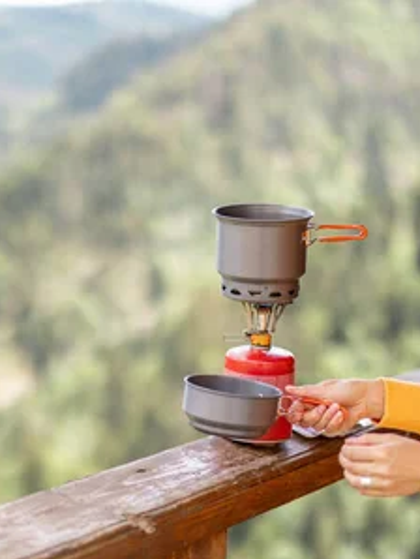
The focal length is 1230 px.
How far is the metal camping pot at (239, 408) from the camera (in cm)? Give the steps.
Endpoints: (182, 406), (283, 417)
True size ≈ 10.6 cm
Size in pixels = √((283 - 182)² + (417 - 406)²) = 102 px
Depth = focal length · true size / size in pixels = 1230 · 10.6 / 102 = 127.8 cm
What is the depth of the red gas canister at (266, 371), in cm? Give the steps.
Endpoints: (255, 345), (255, 444)
True size ≈ 10.8 cm
Size in pixels = 444 - 345 = 99 px
Depth = focal length · true size / size in pixels = 1230 · 10.8 / 99 = 134.2 cm
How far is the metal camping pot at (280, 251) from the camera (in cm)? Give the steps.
Endpoints: (216, 233), (368, 233)
True size ≈ 16.1 cm
Size in pixels = 368 - 216 = 152 px
Depth = focal length · true size / size in pixels = 1230 · 16.1 / 152 = 130.3 cm
